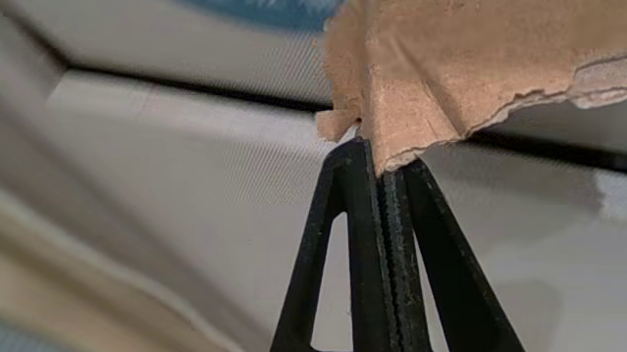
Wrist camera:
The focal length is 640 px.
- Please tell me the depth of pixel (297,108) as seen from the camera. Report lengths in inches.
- approximately 10.0 in
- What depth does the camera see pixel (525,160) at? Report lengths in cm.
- approximately 20.6 cm
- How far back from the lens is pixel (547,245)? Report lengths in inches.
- approximately 9.3 in
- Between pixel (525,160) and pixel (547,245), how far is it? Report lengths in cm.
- approximately 4.8 cm
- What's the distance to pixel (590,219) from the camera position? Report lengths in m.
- approximately 0.209 m
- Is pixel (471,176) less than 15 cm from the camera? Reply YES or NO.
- NO
